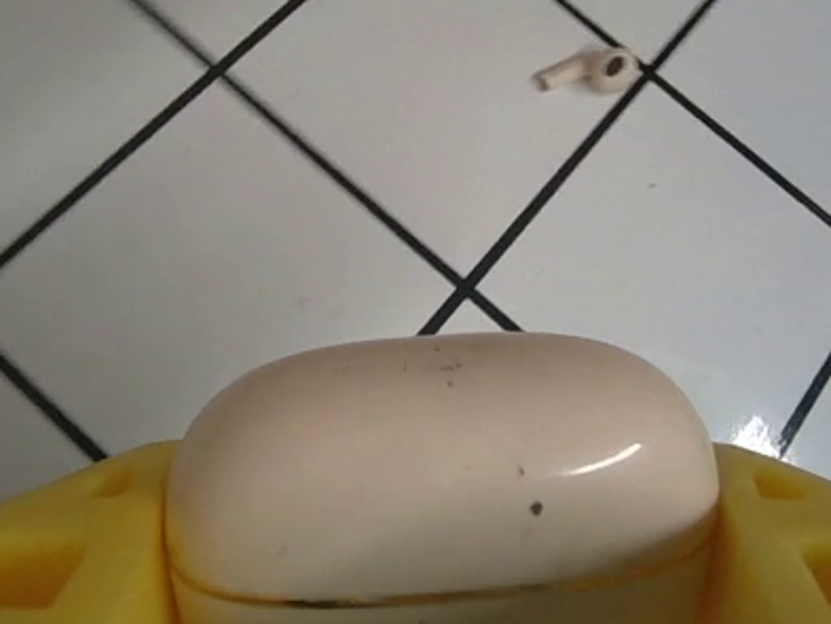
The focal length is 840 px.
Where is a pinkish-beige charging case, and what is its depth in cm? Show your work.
Pixel: (445, 493)
Endpoints: (165, 512), (715, 512)
Size in the image = 715 - 165 = 550 px
Actual size ≈ 4.9 cm
Distance from the camera = focal length · actual size / size in the image = 840 · 4.9 / 550 = 7.5 cm
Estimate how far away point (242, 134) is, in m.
0.250
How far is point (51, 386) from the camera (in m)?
0.217
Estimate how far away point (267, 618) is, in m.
0.071
